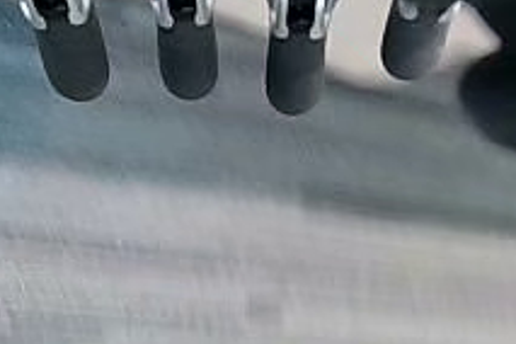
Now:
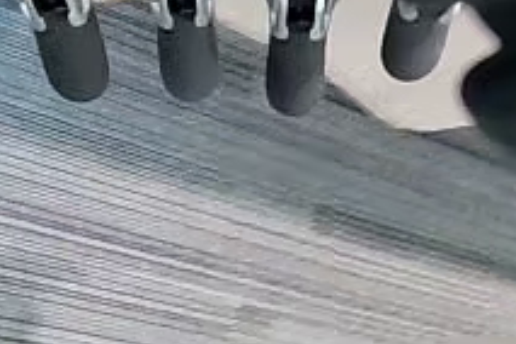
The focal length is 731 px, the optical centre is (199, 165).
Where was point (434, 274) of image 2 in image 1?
[434, 240]
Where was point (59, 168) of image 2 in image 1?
[49, 188]
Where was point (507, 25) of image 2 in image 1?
on the gripper
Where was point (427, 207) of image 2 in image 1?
[416, 175]
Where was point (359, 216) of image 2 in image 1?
[352, 194]
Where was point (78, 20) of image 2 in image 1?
on the gripper
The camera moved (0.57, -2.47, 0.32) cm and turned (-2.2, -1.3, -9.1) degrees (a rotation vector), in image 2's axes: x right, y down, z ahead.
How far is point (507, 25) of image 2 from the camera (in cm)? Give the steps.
Same point in image 1: it moves with the camera, so can't triangulate
Depth ≈ 6.4 cm
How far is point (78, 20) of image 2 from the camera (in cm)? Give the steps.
Same point in image 1: it moves with the camera, so can't triangulate
Depth ≈ 14.5 cm
